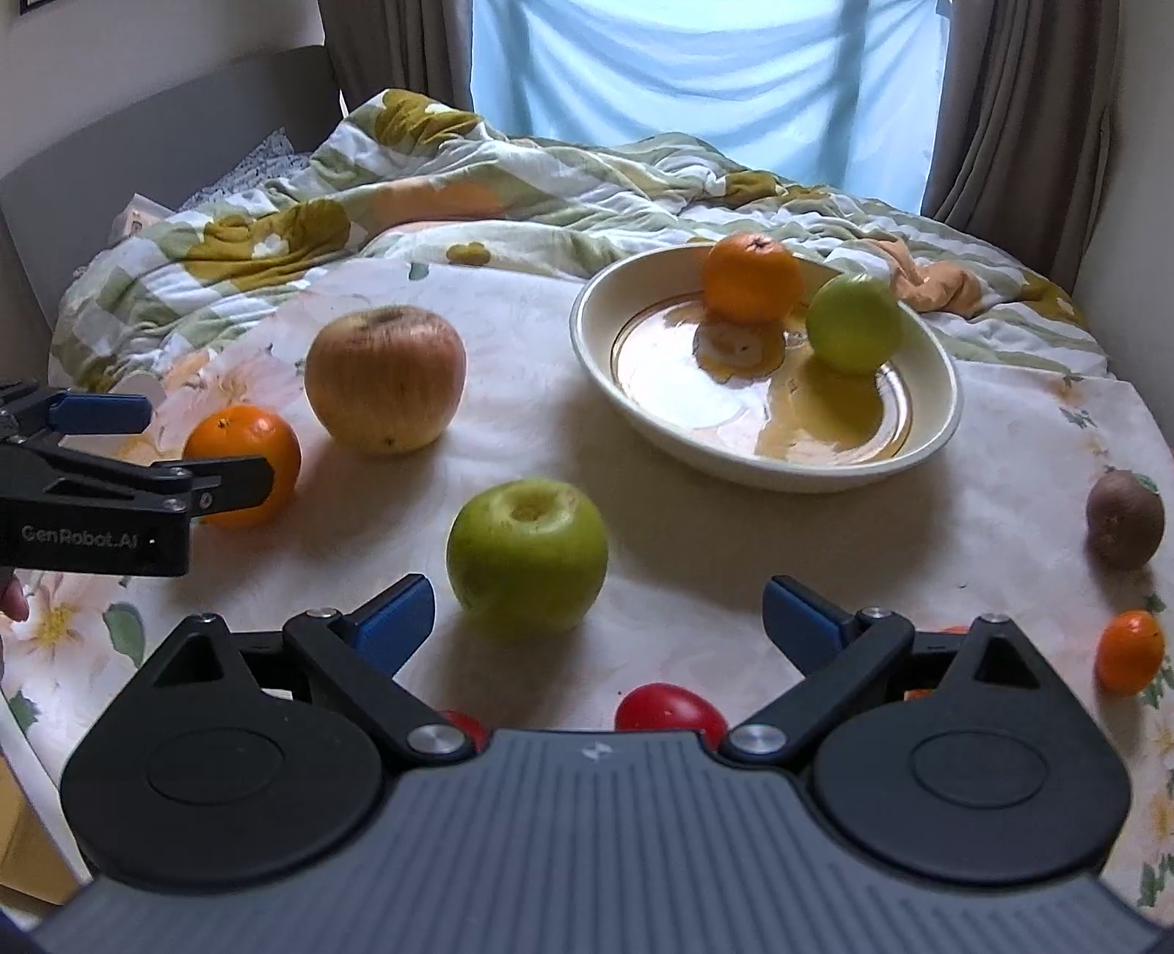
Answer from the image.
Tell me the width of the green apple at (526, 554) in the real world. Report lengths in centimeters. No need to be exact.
About 5 centimeters, judging by the image.
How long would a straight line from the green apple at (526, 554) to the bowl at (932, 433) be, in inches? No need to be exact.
I'd say 7 inches.
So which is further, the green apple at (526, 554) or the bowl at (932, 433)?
It would be the bowl.
